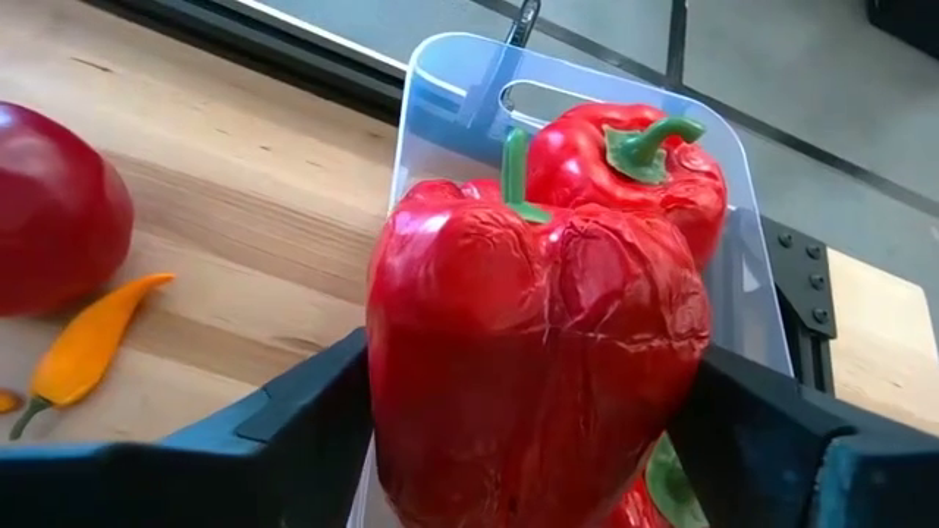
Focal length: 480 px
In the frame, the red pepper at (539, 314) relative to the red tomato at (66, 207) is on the right.
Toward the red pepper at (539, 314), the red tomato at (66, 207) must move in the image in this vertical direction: down.
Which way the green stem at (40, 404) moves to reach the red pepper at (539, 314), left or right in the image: right.
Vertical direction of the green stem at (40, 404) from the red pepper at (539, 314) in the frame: down
